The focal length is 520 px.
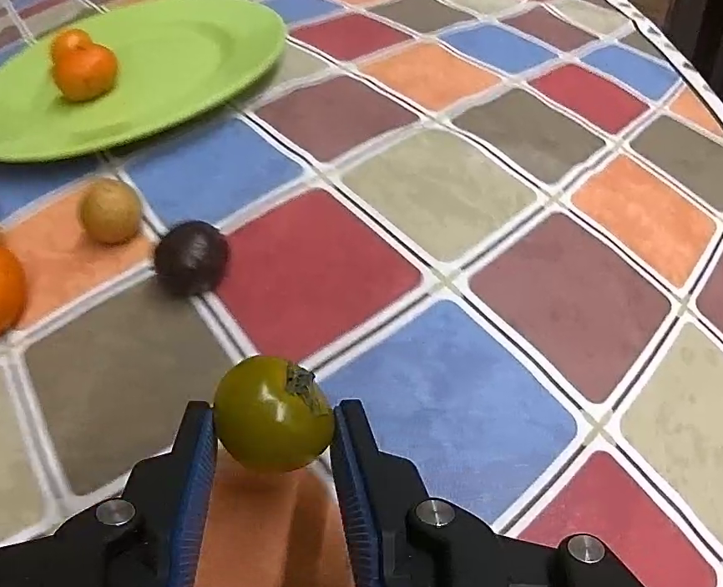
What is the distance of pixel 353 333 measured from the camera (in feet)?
0.57

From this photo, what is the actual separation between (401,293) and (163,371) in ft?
0.29

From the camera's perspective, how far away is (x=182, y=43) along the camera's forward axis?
1.022 ft

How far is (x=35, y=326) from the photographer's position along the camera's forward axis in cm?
16.9

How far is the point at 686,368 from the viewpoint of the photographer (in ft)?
0.55

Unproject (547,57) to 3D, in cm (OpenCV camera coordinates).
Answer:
(13.5, -16.0, 31.6)

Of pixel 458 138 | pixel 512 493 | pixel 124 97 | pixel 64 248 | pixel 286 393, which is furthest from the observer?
pixel 124 97

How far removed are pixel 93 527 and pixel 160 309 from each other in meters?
0.12

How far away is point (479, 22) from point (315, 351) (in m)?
0.31

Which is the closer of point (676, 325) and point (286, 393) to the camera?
point (286, 393)

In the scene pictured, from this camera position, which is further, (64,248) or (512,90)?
(512,90)

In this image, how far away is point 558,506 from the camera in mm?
137

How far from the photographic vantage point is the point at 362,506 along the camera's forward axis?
0.264 ft

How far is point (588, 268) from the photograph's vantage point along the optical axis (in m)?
0.20

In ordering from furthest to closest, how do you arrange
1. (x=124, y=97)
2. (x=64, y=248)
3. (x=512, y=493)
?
(x=124, y=97) → (x=64, y=248) → (x=512, y=493)

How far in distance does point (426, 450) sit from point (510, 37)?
310 mm

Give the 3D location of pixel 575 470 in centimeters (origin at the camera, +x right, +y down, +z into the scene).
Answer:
(6.8, 5.4, 14.4)

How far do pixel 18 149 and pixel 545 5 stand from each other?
0.43 meters

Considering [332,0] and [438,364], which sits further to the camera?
[332,0]

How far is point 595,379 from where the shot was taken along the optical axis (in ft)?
0.54

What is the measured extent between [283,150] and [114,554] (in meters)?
0.20

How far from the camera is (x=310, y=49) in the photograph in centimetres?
30.9

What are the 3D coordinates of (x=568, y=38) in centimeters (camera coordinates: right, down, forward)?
(16.8, -19.1, 34.2)
